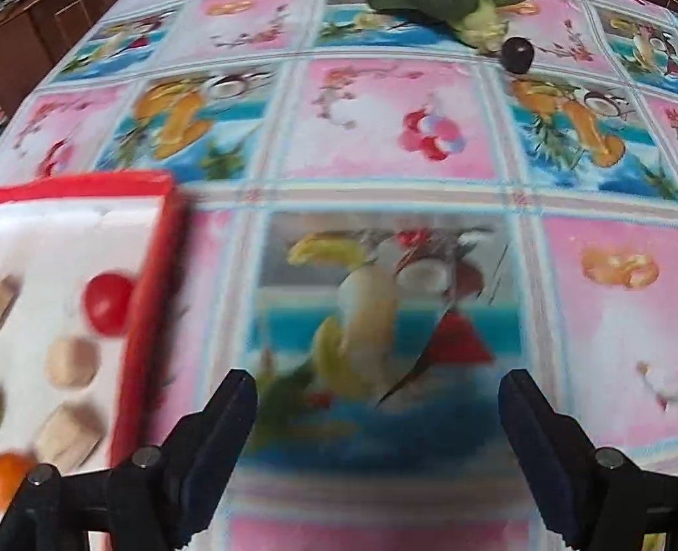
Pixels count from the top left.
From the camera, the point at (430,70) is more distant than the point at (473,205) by 63 millimeters.
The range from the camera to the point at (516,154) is 215 millimeters.
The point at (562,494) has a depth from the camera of 62 millimeters.
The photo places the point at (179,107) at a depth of 263 millimeters.
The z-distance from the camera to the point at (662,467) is 125 millimeters.
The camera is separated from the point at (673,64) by 275 millimeters.
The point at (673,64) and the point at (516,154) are 303 millimeters apart.
